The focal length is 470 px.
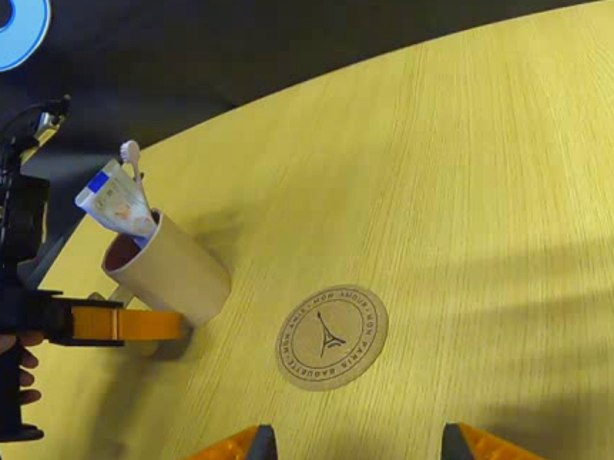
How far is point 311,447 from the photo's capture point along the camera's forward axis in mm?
269

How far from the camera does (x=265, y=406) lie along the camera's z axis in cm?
31.5

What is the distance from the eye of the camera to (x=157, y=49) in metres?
0.64

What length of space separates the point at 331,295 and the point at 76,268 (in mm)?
588

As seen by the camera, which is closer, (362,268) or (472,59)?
(362,268)

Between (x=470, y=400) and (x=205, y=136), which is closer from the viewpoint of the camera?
(x=470, y=400)

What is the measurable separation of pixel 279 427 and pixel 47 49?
2.421ft

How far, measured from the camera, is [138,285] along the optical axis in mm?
384

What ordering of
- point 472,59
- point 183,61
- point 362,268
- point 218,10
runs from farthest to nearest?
point 183,61
point 218,10
point 472,59
point 362,268

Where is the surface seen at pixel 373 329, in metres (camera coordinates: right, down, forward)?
(0.046, 0.079, 0.310)

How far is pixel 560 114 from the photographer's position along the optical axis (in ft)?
1.14

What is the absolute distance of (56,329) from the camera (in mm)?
293

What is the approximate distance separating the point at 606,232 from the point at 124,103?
2.497 feet

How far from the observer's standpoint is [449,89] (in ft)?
1.54

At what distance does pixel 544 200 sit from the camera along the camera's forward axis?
0.30 m

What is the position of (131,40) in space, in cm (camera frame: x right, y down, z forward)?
(-27.8, -33.1, 61.8)

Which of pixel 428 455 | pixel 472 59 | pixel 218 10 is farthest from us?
pixel 218 10

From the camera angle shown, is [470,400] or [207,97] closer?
[470,400]

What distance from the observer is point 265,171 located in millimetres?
571

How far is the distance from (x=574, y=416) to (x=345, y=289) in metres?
0.20

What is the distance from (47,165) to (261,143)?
56.8cm

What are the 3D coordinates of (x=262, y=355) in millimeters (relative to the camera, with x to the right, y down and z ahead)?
(-37, 114, 355)

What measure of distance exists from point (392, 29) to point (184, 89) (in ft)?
1.17
